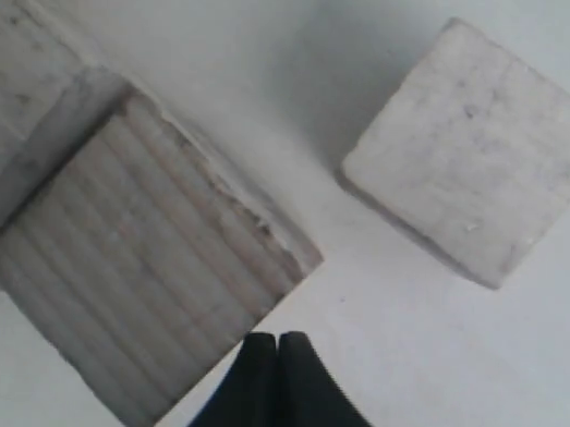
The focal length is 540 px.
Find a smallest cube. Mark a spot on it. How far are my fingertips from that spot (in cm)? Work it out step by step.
Where the fingertips would meet: at (271, 365), depth ≈ 12.0 cm
Smallest cube: at (480, 163), depth ≈ 10.7 cm
Ahead = object depth − fingertip depth = 10.7 − 12.0 = -1.3 cm
Right of the fingertips ≈ 4.1 cm
Down from the fingertips ≈ -4.4 cm
Distance = √(ahead² + right² + down²) = √((-1.3)² + 4.1² + (-4.4)²) = 6.2 cm
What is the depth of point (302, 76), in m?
0.153
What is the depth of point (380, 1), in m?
0.150
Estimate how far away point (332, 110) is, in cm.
15.2
